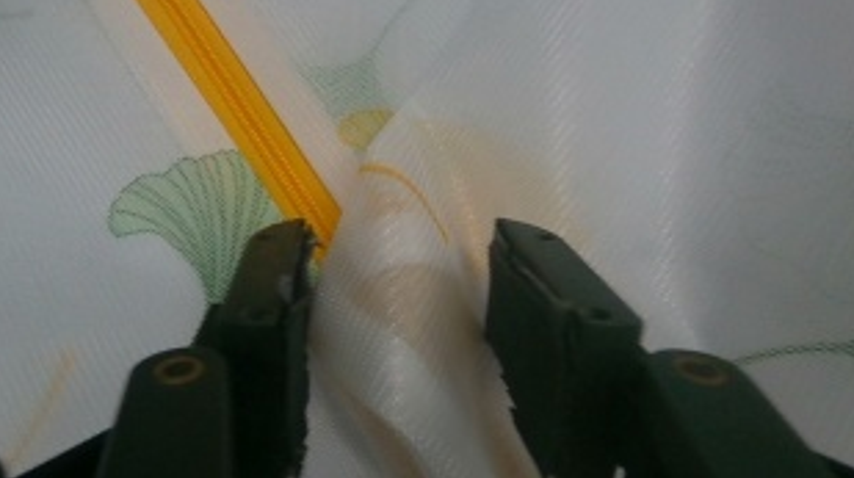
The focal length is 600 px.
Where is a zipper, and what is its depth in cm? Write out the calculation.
Location: (208, 64)
Edge pixels: (196, 85), (239, 56)
Apparent size = √((239 - 196)² + (85 - 56)²) = 52 px
Actual size ≈ 1.1 cm
Depth = focal length · actual size / apparent size = 600 · 1.1 / 52 = 12.7 cm
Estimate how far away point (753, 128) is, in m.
0.122
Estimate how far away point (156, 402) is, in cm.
6.2
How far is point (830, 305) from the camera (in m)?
0.108
